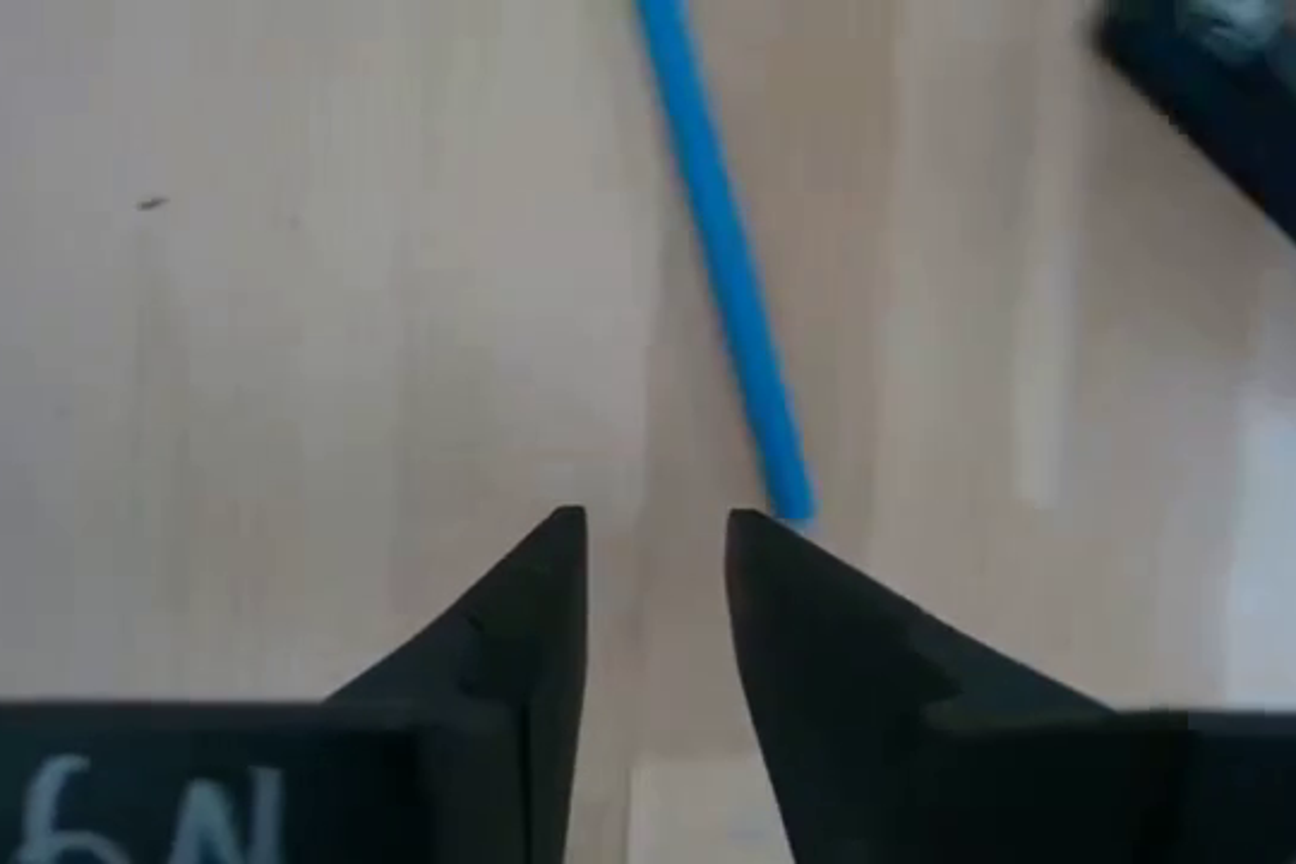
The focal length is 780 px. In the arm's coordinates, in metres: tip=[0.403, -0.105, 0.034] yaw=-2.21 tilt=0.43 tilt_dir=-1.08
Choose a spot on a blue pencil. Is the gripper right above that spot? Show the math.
Blue pencil: pixel (723, 265)
Going straight down, the gripper lands at: (585, 530)
Error right in the image ≈ 0.027 m
Error up in the image ≈ 0.051 m
Image right, in the arm's axes = (cos(yaw), sin(yaw)) = (cos(-2.21), sin(-2.21)) = (-0.597, -0.803)
Image up, in the arm's axes = (-sin(yaw), cos(yaw)) = (0.803, -0.597)
Move = error right × image right + error up × image up = 0.027 × (-0.597, -0.803) + 0.051 × (0.803, -0.597) = (0.025, -0.052) m
New position = tip + move = (0.403, -0.105) + (0.025, -0.052) = (0.428, -0.157) m
Length of the move = √(0.025² + (-0.052)²) = 0.058 m
Lined up (within 0.02 m)? 0.058 ≥ 0.02, so no
